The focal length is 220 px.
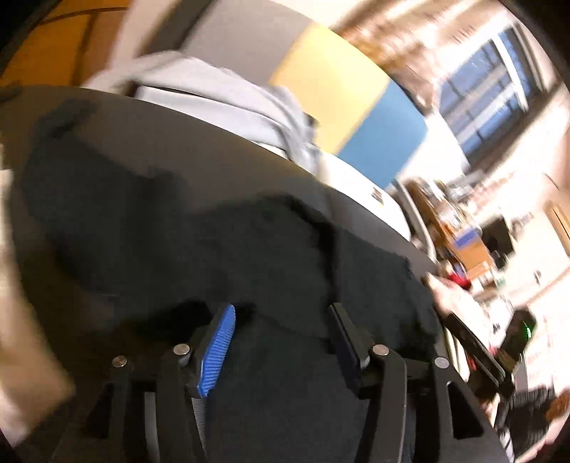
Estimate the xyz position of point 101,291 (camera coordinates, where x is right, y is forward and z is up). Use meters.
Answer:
(-0.137, 0.124, -0.034)

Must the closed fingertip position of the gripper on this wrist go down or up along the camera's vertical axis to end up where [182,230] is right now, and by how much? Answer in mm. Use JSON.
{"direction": "up", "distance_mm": 51}

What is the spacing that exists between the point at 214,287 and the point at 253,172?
0.190 meters

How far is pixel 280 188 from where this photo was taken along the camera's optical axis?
0.321m

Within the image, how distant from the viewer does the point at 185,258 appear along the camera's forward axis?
0.181m

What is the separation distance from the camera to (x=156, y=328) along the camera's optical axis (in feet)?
0.449

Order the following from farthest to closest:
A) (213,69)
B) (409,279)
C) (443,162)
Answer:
(443,162) → (213,69) → (409,279)

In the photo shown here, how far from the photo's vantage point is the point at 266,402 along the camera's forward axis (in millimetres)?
146

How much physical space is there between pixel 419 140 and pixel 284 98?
0.705m

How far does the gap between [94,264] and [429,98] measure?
120.8cm

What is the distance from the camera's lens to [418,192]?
1.230 m

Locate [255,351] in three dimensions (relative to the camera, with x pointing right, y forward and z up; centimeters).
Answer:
(-2.1, 16.7, -8.6)

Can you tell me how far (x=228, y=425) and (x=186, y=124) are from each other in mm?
383

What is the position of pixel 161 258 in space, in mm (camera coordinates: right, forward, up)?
(-102, 168, -9)

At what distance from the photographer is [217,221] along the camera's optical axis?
0.729 ft

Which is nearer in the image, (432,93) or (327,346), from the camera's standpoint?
(327,346)

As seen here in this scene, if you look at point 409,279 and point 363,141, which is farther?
point 363,141

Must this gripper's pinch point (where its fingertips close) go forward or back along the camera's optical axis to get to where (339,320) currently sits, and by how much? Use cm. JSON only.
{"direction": "back", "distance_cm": 3.5}

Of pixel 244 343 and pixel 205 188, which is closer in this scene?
pixel 244 343

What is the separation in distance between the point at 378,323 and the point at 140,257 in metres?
0.290

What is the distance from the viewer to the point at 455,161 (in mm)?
1145

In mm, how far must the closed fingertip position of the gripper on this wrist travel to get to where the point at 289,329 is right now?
79

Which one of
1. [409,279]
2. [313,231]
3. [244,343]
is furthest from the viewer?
[409,279]

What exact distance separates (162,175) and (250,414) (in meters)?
0.251

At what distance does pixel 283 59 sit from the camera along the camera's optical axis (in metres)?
0.572

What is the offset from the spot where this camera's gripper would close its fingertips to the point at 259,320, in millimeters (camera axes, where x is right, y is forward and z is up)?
(-18, 56, -30)

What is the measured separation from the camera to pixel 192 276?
17.6 cm
